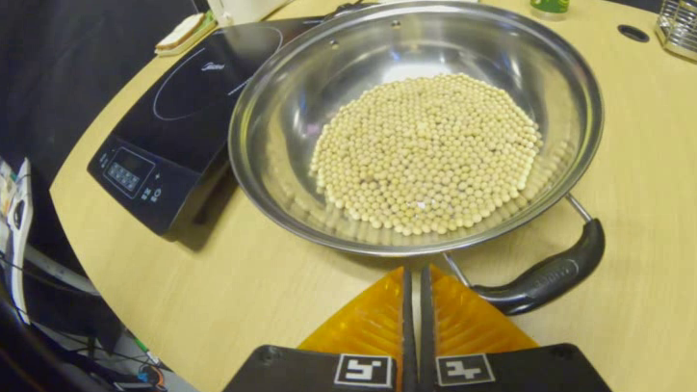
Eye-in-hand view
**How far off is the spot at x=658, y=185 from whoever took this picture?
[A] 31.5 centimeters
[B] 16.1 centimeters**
B

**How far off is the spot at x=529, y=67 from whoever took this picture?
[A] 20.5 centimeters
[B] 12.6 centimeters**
A

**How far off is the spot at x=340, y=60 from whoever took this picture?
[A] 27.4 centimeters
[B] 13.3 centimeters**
A

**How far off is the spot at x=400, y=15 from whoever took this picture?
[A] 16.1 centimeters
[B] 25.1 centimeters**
B

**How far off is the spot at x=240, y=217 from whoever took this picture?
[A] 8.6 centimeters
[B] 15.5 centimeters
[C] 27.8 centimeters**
C

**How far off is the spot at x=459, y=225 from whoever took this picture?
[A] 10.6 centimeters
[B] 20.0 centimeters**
B

